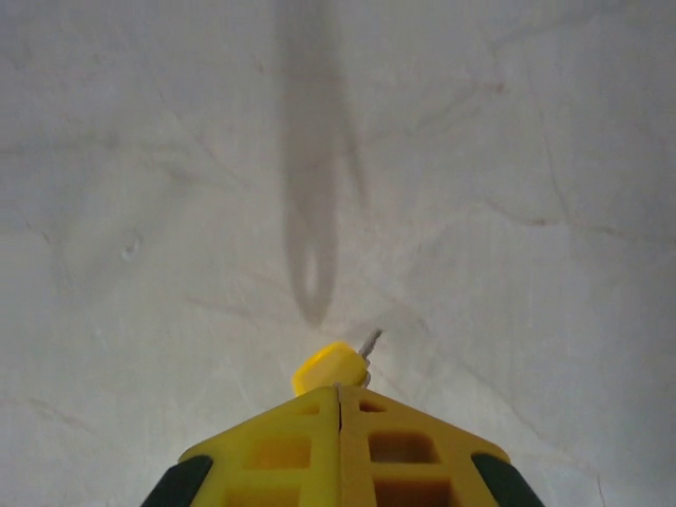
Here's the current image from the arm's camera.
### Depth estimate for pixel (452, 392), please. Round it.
approximately 0.15 metres

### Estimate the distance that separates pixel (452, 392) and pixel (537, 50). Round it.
approximately 0.13 metres

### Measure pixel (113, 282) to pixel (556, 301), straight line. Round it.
approximately 0.17 metres

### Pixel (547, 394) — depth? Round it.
approximately 0.14 metres

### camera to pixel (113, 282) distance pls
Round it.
approximately 0.17 metres

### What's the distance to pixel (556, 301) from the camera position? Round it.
approximately 0.15 metres

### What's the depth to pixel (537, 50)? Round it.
approximately 0.16 metres

